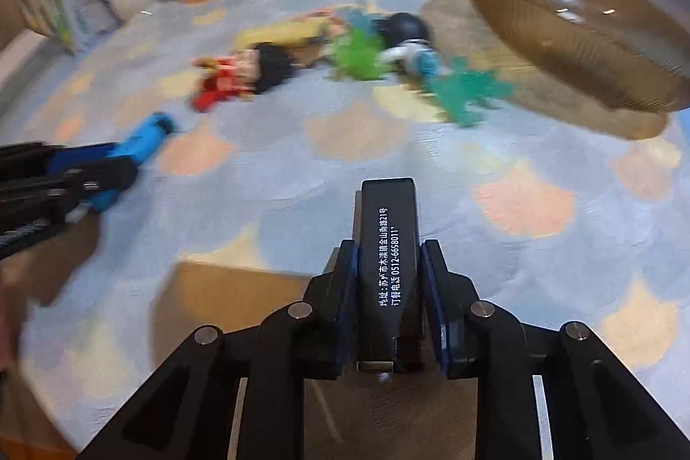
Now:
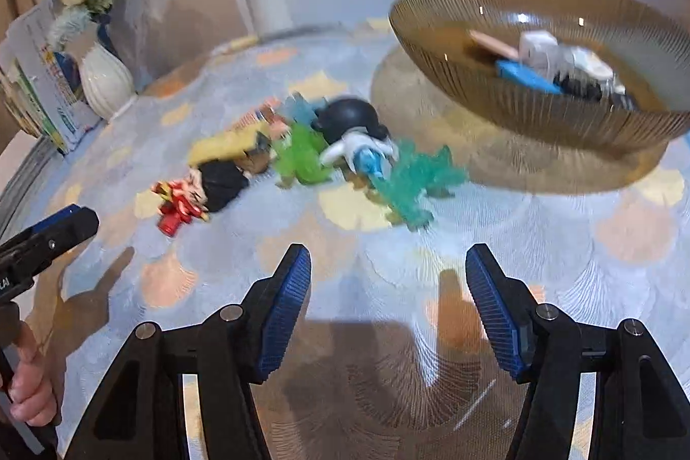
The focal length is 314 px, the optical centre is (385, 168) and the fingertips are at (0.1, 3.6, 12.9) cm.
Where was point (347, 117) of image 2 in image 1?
[408, 29]
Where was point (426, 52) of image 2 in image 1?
out of view
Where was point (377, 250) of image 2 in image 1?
[429, 140]
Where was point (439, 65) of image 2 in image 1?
[503, 2]
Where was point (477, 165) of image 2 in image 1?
[515, 93]
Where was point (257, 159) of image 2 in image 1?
[308, 54]
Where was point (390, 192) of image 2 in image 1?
[443, 95]
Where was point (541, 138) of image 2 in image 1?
[568, 84]
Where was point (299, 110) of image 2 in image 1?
[356, 18]
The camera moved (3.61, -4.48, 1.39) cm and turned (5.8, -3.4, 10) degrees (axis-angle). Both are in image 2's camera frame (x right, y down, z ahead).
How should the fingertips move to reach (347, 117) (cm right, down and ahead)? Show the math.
In image 1: (408, 29)
Lens distortion: small
Corrected for the turn = (408, 29) rotated by (-5.8, 3.4, -10) degrees = (404, 62)
Parallax in x = 404 − 347 = 57 px
Pixels from centre = 404 − 385 = 19 px
Depth = (focal length × move right − pixels from centre × move ahead) ÷ parallax = (314 × 3.61 − 19 × 1.39) ÷ 57 = (1133.54 − 26.41) ÷ 57 = 1107.13 ÷ 57 = 19.4 cm
Right of the camera = (x − centre x) × depth ÷ focal length = (347 − 385) × 19.4 ÷ 314 = -2.3 cm
Down from the camera = (y − centre y) × depth ÷ focal length = (117 − 168) × 19.4 ÷ 314 = -3.2 cm
Offset = (right, down, depth) − fingertips = (-2.3, -3.2, 19.4) − (0.1, 3.6, 12.9) = (-2.4, -6.8, 6.5) cm
Between the fingers? no
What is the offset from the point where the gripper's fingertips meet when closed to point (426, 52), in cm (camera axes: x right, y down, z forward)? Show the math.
In image 1: out of view, so can't triangulate
Depth ≈ 15.1 cm
Right of the camera ≈ 2.0 cm
Down from the camera ≈ -5.9 cm
Offset = (right, down, depth) − fingertips = (2.0, -5.9, 15.1) − (0.1, 3.6, 12.9) = (1.9, -9.5, 2.2) cm
Between the fingers? no
